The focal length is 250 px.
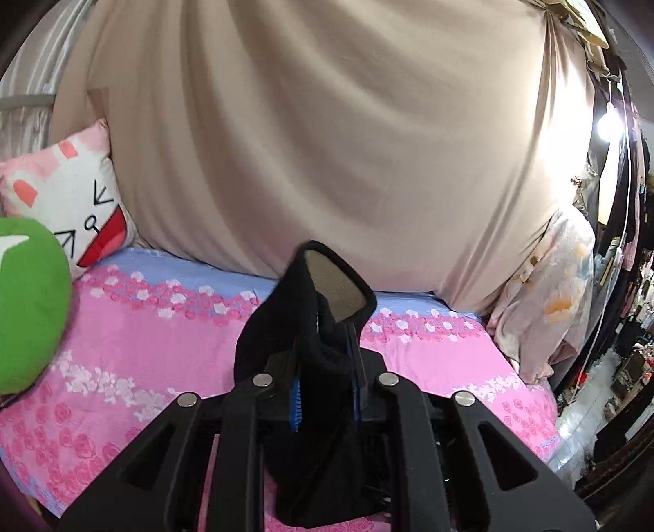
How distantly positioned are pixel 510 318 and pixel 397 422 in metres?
0.875

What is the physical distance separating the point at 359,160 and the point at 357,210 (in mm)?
108

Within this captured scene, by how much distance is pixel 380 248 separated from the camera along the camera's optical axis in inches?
22.76

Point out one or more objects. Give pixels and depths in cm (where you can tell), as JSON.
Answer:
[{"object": "beige curtain", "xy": [327, 143], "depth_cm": 42.5}, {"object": "floral cloth", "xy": [552, 287]}, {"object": "bed sheet", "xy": [142, 348], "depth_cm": 33.6}, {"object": "green plush", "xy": [28, 303]}, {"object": "black pants", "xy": [314, 327]}]

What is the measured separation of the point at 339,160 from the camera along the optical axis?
0.444 m

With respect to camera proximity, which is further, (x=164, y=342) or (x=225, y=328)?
(x=225, y=328)

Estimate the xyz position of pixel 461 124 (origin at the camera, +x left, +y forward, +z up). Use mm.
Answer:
(-291, 425, 306)

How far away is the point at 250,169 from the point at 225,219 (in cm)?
14.5

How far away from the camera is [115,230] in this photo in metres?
0.452

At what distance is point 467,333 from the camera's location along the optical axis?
0.703m

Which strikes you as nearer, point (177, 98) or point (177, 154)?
point (177, 98)

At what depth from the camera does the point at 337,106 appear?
38.3cm

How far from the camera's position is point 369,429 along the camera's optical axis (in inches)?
2.67

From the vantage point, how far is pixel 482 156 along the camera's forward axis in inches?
18.79

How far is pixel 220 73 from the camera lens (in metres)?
0.327

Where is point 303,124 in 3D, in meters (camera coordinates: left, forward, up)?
(0.043, 0.400, 0.254)

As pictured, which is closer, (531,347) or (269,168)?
(269,168)

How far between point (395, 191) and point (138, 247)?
0.684m
